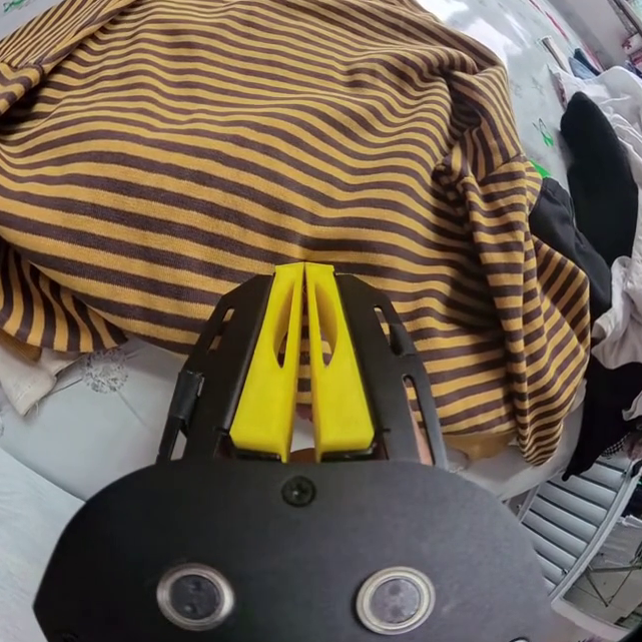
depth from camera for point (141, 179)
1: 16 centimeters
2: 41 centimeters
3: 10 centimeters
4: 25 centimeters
3
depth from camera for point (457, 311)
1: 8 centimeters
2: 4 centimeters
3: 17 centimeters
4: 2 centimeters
3
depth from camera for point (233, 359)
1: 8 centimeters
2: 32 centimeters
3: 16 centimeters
1
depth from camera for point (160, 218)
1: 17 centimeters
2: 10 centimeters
2
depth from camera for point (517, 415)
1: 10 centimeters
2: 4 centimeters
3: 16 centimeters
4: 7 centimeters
3
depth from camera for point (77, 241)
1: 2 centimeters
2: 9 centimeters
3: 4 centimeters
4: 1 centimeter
2
